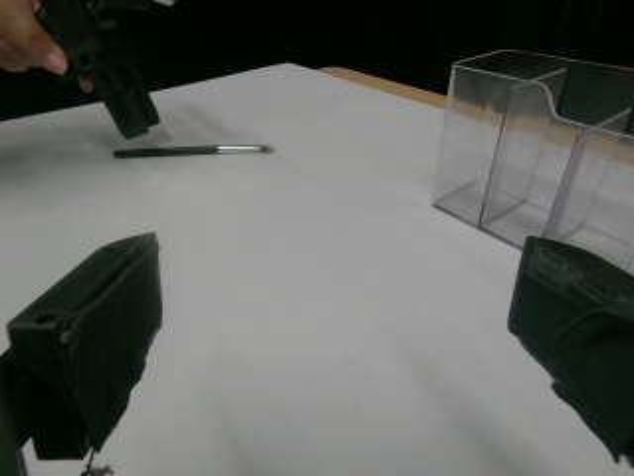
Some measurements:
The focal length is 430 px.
Prompt: How far away does pixel <2, 38> sit from the point where this was shot?
Response: 0.322 m from the camera.

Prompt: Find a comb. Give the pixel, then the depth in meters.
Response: I'd need a view that shows the comb, and this one doesn't.

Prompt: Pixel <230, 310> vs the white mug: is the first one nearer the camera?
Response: There isn't a white mug in this view.

Prompt: From the camera, how far is the organizer @ <567, 149>?
Response: Approximately 0.234 m.

Prompt: checking depth order, pixel <411, 417> or the pen nearer the camera?
Response: It's pixel <411, 417>.

